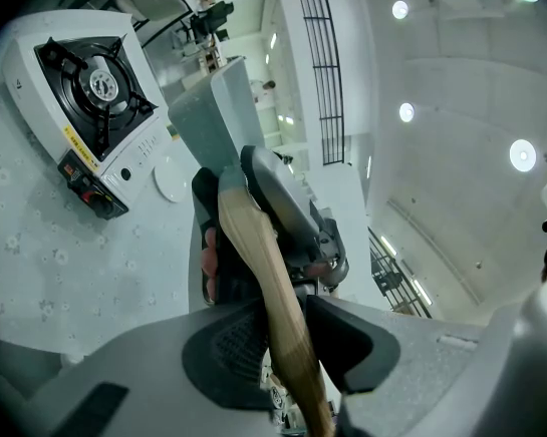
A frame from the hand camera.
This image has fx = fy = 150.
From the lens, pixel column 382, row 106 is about 2892 millimetres away.
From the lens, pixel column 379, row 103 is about 2920 millimetres away.
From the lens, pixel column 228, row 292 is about 113 millimetres away.
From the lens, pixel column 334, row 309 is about 73 millimetres away.
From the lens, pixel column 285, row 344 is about 78 millimetres away.
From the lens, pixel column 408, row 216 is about 3378 millimetres away.
